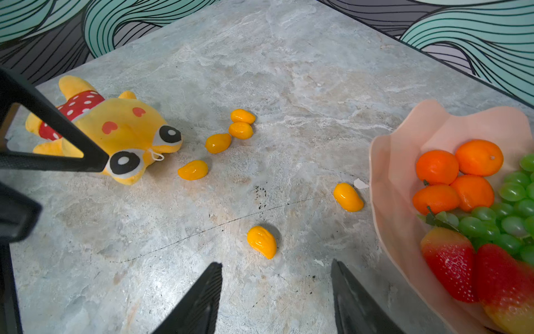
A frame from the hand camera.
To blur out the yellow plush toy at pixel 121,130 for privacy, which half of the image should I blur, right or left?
left
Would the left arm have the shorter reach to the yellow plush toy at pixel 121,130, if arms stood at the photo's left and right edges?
yes
